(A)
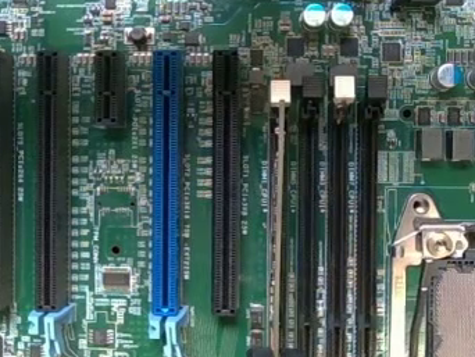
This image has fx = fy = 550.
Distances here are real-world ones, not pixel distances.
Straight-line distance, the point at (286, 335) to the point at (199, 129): 0.079 m.
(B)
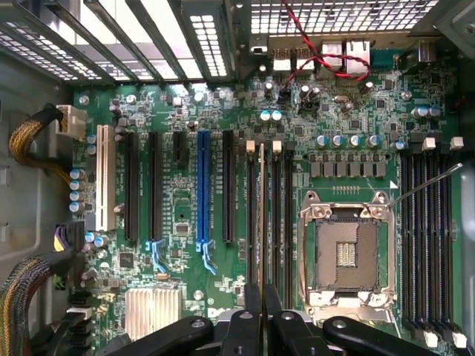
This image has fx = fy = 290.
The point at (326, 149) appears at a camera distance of 0.241 m.
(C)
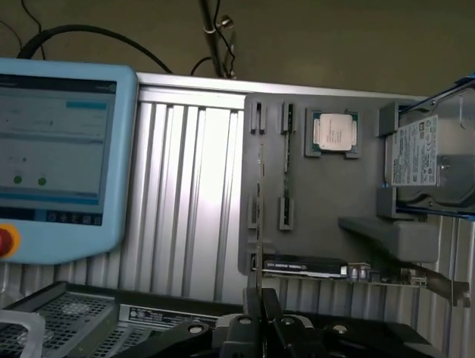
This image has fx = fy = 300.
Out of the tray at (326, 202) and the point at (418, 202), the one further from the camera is the tray at (326, 202).
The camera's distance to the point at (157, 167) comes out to 0.364 m.
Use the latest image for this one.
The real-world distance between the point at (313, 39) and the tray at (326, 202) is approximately 1.092 m.
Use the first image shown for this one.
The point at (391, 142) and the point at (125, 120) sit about 0.094 m from each other.
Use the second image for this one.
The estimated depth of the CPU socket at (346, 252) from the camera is 0.237 m.
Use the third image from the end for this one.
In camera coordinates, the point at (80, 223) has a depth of 0.197 m.
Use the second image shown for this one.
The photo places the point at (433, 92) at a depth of 0.237 m.
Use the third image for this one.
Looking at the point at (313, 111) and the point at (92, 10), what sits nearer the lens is the point at (313, 111).
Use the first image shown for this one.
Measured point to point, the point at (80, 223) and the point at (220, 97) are 0.068 m apart.
